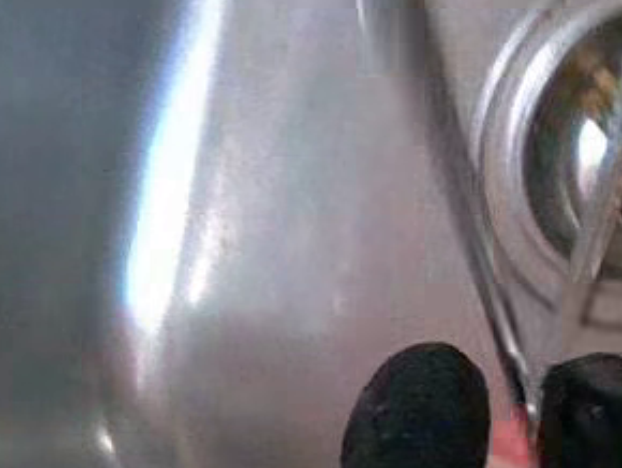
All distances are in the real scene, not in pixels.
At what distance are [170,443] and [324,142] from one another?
0.112 meters

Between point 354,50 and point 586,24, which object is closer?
point 586,24

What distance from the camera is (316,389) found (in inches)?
10.95

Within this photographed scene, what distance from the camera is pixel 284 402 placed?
0.284 metres

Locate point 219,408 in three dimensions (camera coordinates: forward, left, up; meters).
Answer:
(0.295, 0.030, -0.060)

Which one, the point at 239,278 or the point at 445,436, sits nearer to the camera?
the point at 445,436

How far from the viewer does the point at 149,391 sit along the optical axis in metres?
0.303

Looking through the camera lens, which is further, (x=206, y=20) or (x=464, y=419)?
(x=206, y=20)

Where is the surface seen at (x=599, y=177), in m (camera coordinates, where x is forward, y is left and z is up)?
(0.235, -0.080, 0.016)

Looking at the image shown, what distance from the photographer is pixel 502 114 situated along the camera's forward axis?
0.836 feet

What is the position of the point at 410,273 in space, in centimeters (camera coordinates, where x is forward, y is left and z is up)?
(26.6, -3.1, -1.3)

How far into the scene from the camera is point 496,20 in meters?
0.259

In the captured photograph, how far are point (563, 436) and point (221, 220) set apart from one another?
23.7 cm

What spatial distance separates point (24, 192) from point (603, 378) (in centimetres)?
24.8

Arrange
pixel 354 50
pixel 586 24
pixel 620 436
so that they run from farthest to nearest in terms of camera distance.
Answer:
pixel 354 50 → pixel 586 24 → pixel 620 436

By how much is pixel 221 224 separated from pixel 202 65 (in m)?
0.057

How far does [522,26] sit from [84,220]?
16.0 centimetres

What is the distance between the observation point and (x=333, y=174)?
11.29 inches

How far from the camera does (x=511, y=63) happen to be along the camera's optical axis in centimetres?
25.4

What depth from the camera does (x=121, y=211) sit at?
316 mm

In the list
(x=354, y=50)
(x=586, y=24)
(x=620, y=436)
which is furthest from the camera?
(x=354, y=50)

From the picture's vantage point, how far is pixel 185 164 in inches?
12.57

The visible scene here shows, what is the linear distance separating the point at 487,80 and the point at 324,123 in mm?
59
